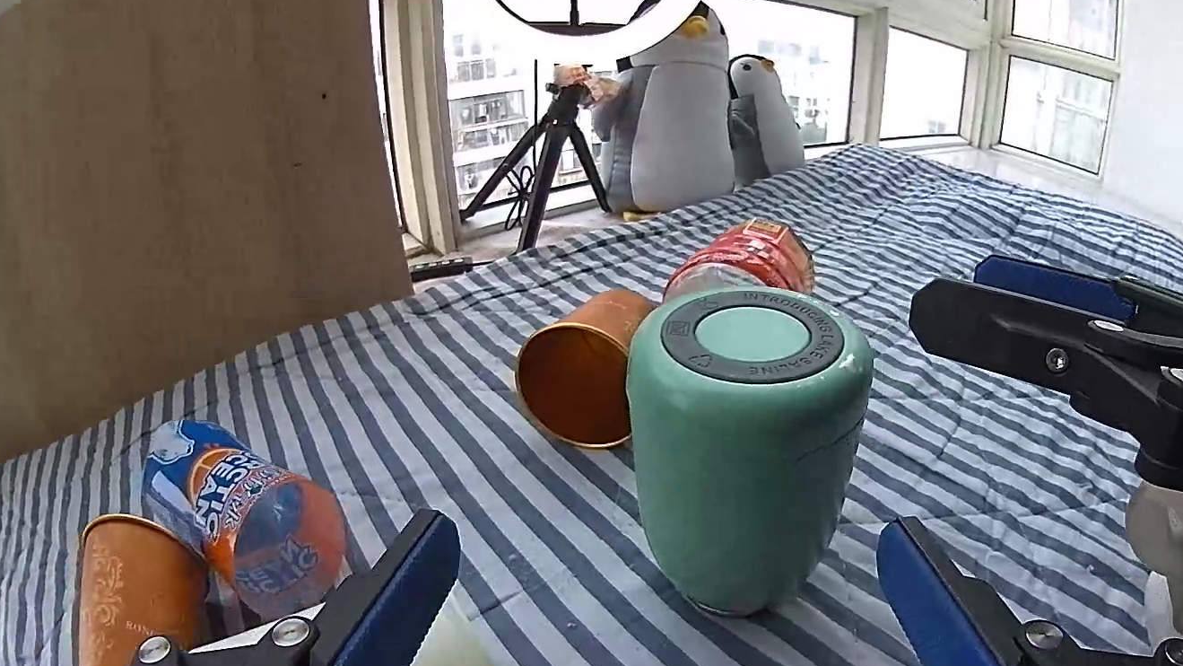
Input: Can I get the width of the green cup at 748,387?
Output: 0.069 m
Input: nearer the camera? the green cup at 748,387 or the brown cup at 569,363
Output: the green cup
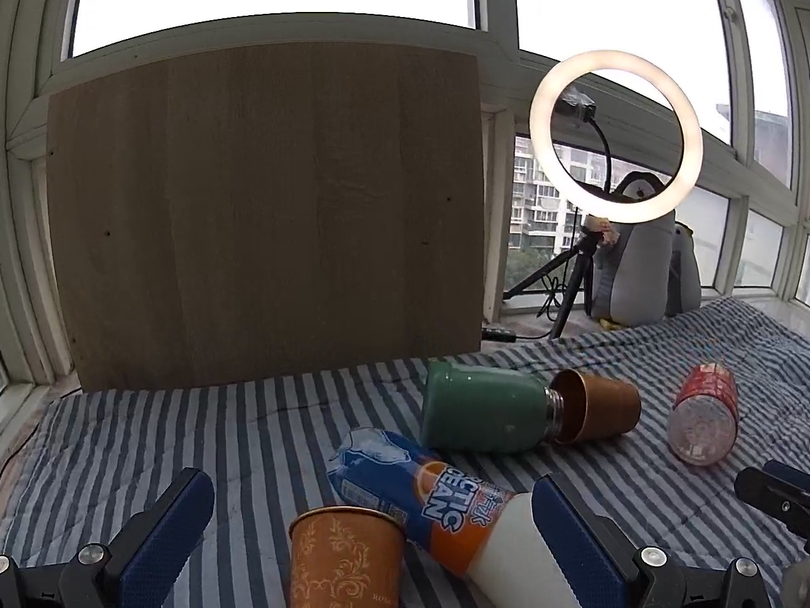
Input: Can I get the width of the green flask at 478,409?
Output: 0.074 m
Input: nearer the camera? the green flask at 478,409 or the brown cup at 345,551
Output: the brown cup
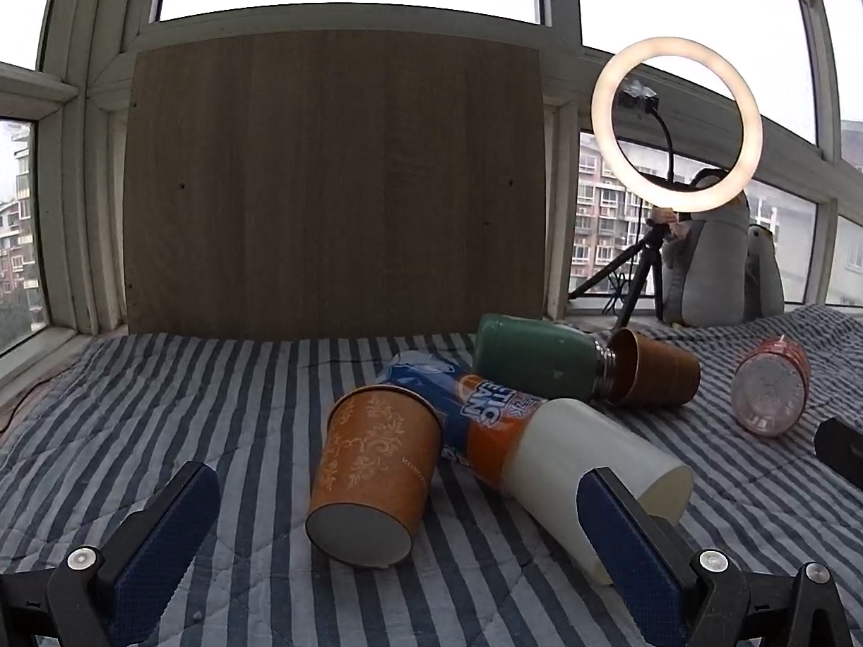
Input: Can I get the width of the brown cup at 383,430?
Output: 0.057 m
